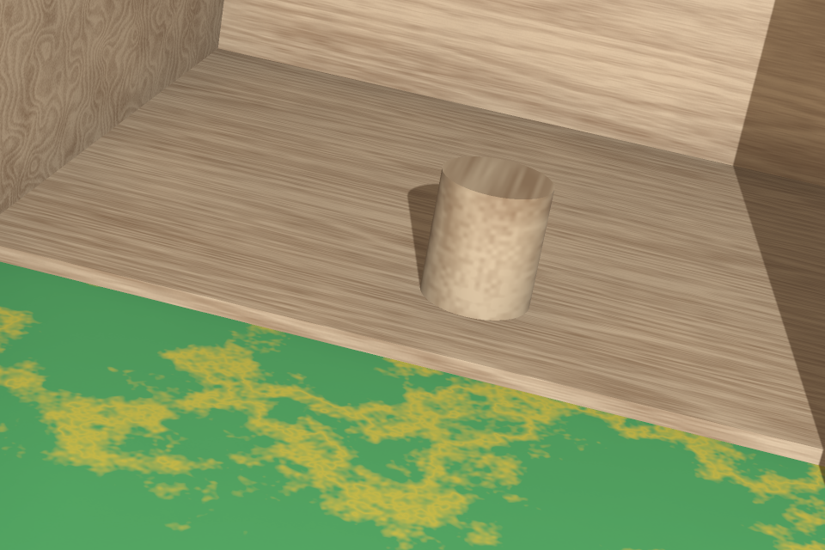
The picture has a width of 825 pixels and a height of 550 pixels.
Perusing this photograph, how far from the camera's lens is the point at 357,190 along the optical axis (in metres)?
0.737

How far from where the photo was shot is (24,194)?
0.671 m

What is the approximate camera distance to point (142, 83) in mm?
781

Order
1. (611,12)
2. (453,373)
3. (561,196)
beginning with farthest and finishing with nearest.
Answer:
(611,12) > (561,196) > (453,373)

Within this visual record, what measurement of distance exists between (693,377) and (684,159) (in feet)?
0.812

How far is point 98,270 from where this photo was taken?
24.44 inches

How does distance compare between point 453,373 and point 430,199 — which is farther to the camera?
point 430,199

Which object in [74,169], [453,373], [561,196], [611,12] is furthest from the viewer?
[611,12]

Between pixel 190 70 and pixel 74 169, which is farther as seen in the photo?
pixel 190 70

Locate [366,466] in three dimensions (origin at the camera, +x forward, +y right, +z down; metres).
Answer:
(0.538, -0.014, 0.058)

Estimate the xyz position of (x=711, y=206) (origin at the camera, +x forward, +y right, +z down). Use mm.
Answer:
(793, 134, -31)

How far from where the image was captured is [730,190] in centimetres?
81.9

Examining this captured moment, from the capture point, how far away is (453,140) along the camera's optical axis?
2.681ft

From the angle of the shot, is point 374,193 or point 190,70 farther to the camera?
point 190,70

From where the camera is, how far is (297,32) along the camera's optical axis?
876 mm

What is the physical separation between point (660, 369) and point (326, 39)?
1.049ft

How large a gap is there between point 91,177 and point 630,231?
0.225 meters

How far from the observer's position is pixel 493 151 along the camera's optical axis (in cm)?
81.2

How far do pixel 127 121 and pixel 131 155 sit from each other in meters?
0.042

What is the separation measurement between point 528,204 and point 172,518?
0.193m

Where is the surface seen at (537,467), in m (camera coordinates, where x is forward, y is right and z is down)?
(0.555, 0.039, 0.061)

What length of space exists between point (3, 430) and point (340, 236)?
0.200 meters

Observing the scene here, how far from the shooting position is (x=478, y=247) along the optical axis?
62.6 cm
